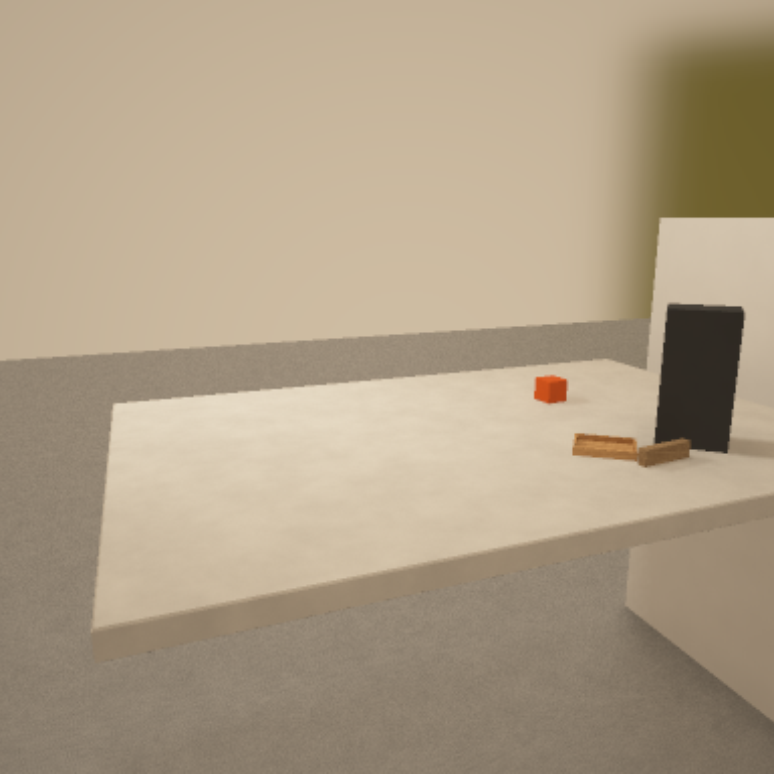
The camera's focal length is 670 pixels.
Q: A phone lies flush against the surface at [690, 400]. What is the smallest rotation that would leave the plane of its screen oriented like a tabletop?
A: ~90 deg.
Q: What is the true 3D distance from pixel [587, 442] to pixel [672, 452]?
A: ~4.4 in.
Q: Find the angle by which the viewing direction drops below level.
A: ~14 deg.
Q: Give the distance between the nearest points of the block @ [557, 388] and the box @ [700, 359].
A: ~7.6 in.
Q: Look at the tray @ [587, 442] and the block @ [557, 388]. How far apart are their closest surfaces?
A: ~7.5 in.
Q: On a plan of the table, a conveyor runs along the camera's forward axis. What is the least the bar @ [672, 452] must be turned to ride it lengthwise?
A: ~64 deg.
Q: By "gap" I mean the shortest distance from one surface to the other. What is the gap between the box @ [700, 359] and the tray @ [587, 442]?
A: ~1.1 in.
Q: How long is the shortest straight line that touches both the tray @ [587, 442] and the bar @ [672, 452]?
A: ~0.3 in.
